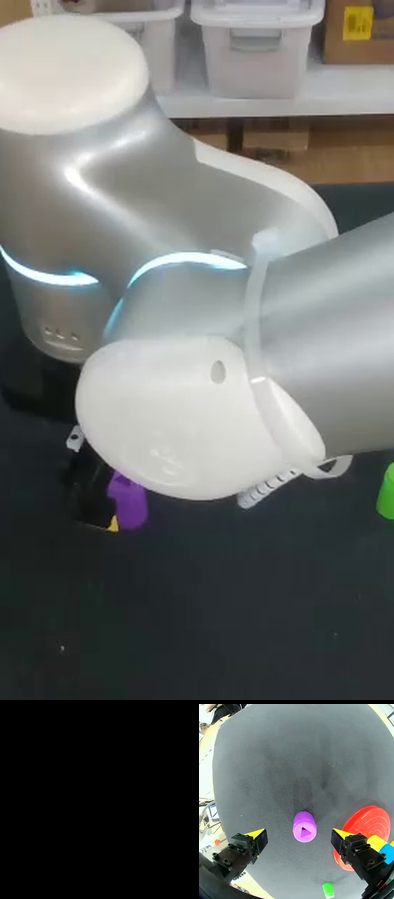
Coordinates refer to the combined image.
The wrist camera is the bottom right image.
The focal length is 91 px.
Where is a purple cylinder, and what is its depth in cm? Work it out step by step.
Location: (304, 826)
Edges: (292, 826), (316, 826)
Span in pixels = 316 - 292 = 24 px
Actual span ~ 3.0 cm
Depth = focal length * actual span / span in pixels = 91 * 3.0 / 24 = 11.4 cm
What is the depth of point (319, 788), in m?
0.155
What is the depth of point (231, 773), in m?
0.152
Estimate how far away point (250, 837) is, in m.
0.073
